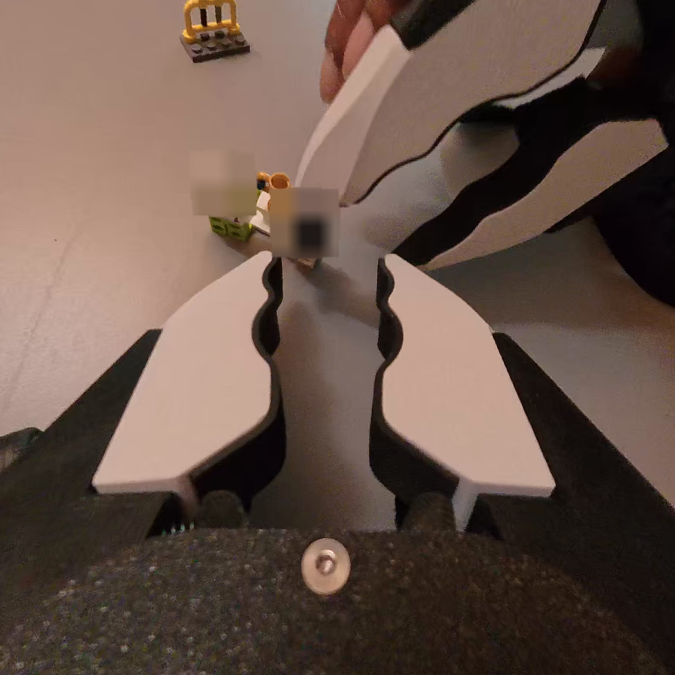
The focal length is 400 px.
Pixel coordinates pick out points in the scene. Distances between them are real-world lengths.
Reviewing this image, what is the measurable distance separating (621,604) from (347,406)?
0.354ft

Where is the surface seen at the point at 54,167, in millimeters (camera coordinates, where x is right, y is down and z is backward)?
(-119, -72, -159)

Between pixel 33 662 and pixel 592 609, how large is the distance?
0.060 m

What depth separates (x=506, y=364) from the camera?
8.7cm

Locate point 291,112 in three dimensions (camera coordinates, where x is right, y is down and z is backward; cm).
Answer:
(-2.4, -11.7, -19.4)

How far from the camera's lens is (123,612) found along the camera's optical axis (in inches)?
1.92

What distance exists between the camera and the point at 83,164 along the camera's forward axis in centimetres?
16.2

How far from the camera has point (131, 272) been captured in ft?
0.506

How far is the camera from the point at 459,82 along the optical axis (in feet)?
0.284

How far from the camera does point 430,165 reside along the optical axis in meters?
0.203

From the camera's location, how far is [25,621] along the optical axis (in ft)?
0.158

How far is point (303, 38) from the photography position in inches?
8.35

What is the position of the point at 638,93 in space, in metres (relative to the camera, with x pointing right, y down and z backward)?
(0.084, -0.069, -0.107)

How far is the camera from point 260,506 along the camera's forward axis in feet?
0.466

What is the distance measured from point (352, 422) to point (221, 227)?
93mm

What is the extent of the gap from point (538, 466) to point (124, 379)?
7.6cm

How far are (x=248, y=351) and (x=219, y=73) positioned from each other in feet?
0.589
